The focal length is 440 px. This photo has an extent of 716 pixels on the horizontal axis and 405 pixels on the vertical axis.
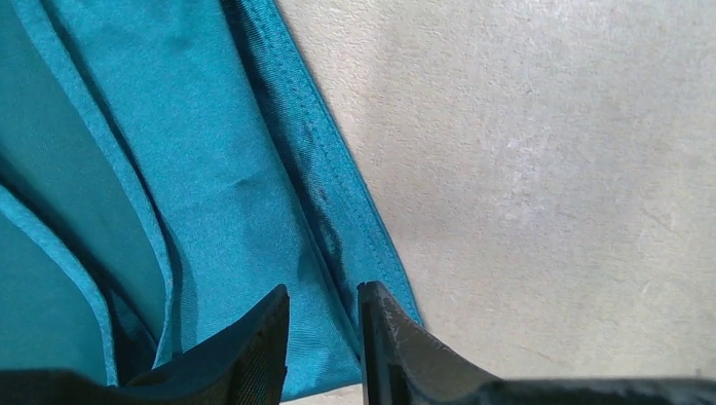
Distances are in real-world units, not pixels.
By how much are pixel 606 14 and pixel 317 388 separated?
7.03 inches

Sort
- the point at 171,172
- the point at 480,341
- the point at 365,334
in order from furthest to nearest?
the point at 480,341, the point at 171,172, the point at 365,334

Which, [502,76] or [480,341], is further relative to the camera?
[480,341]

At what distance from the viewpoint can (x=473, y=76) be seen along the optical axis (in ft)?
0.476

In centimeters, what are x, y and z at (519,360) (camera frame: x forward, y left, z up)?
(19.0, -7.0, -6.9)

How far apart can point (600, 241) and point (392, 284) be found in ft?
0.265

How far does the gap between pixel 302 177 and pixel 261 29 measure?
0.051 m

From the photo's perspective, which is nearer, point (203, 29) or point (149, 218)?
point (203, 29)

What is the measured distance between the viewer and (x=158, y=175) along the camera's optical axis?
15.7 cm

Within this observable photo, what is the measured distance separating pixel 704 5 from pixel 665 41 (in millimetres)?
13

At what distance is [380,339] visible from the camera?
0.098m

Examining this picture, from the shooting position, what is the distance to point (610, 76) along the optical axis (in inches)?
5.69

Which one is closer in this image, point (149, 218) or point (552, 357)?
point (149, 218)

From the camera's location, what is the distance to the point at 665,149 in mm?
153

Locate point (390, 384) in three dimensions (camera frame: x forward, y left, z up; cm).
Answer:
(7.1, -0.5, -3.0)

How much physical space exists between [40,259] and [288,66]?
0.121 meters

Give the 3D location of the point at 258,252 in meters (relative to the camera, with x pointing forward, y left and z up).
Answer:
(0.170, 0.039, -0.019)

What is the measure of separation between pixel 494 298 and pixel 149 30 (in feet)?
0.516

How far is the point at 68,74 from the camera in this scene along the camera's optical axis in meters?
0.141

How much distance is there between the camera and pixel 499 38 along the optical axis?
0.461 feet

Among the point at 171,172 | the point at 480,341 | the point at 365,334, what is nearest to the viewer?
the point at 365,334

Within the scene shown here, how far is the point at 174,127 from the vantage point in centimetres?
15.1

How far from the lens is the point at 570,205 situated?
162 mm
